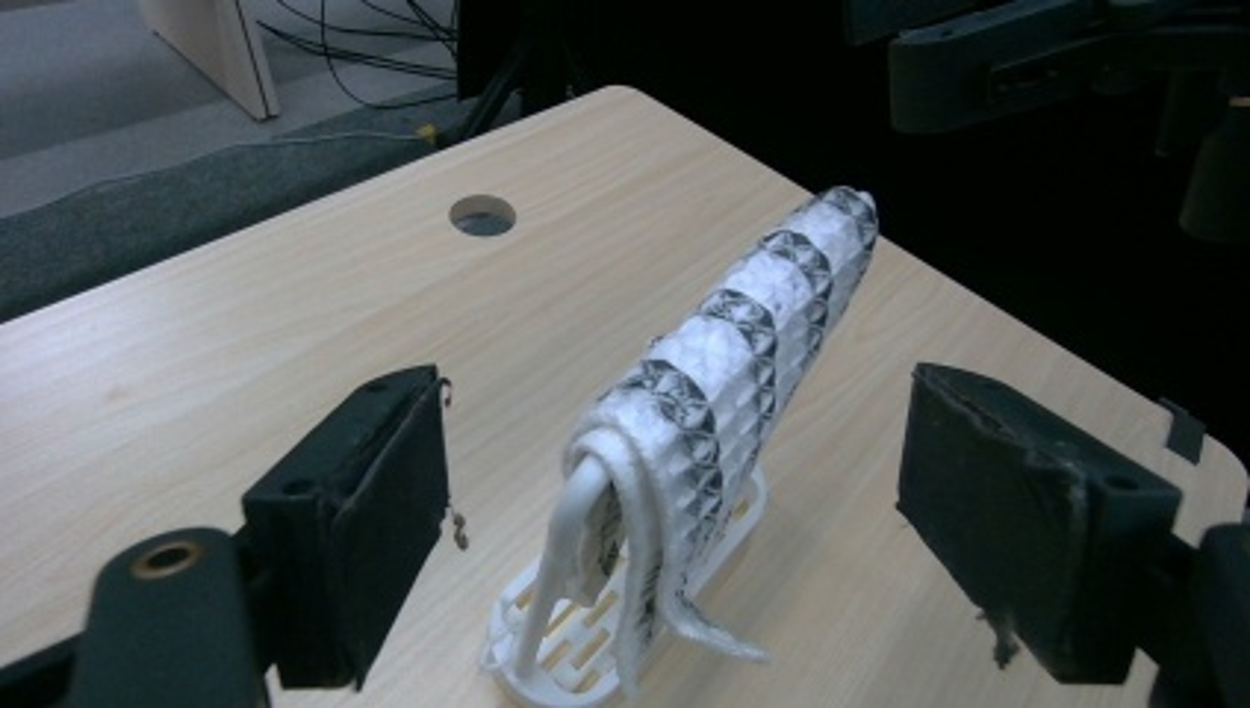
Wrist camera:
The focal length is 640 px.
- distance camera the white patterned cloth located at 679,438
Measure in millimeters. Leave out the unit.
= 146
